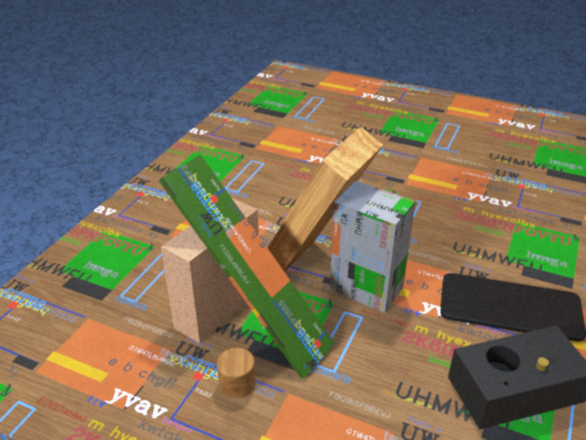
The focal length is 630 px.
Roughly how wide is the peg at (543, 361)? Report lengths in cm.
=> about 1.0 centimetres
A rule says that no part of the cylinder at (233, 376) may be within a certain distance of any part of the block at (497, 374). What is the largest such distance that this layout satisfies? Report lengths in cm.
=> about 20.2 centimetres
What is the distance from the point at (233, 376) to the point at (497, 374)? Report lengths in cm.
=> about 25.6 centimetres
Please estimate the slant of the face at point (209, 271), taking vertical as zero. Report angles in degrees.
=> about 0 deg
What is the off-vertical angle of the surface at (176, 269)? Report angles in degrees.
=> about 0 deg
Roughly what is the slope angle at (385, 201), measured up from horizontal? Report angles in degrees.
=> about 0 deg
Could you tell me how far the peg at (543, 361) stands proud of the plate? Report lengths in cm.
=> about 0.8 centimetres
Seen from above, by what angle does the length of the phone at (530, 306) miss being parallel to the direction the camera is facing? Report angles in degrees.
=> about 76 deg
